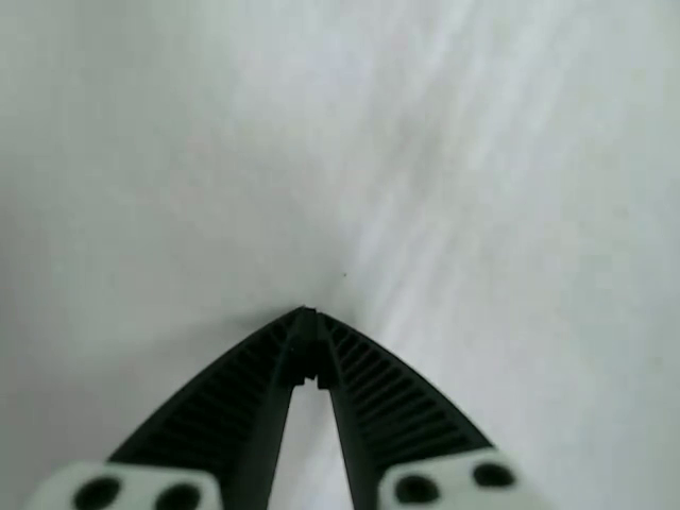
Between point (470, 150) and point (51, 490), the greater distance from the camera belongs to point (470, 150).
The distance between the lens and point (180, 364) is 128 mm.
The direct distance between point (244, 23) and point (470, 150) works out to 61 mm.
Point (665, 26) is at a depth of 107 mm.
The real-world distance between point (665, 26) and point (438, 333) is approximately 87 mm.
